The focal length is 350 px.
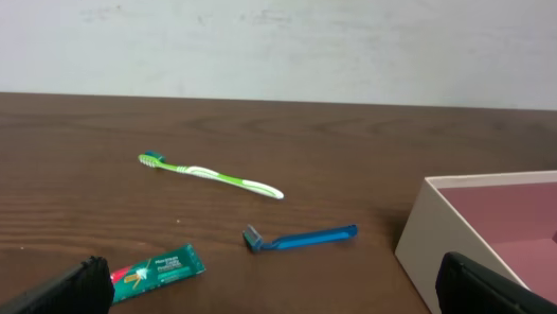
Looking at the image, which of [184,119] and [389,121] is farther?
[389,121]

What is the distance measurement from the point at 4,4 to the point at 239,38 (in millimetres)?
352

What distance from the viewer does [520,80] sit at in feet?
2.23

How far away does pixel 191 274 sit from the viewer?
287 millimetres

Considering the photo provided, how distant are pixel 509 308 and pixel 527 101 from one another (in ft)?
2.64

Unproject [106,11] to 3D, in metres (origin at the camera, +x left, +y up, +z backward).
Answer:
(0.264, 0.223, -0.510)

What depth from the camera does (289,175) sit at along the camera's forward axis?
1.426 feet

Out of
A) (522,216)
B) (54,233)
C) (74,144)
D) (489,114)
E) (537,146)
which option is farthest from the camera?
(489,114)

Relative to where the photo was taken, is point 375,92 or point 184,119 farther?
point 375,92

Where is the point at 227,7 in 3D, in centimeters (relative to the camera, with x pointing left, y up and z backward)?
(8.1, 23.4, -53.2)

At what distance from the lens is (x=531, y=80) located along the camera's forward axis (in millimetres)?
683

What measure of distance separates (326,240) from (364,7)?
405 millimetres

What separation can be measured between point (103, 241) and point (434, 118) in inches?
22.43

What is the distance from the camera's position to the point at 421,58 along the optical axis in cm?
62.7

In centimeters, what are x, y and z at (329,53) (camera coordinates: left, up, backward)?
(-8.8, 17.9, -59.7)

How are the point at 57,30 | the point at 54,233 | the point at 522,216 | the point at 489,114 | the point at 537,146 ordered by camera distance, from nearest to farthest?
the point at 54,233 < the point at 522,216 < the point at 57,30 < the point at 537,146 < the point at 489,114

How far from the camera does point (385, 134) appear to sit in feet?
1.84

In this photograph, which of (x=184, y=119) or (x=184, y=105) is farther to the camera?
(x=184, y=105)

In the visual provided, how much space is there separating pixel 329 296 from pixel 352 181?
0.575 feet

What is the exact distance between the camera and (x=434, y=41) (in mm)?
612

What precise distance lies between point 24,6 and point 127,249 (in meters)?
0.43

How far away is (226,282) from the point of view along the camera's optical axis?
292 millimetres

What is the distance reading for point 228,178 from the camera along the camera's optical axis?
40.2 cm
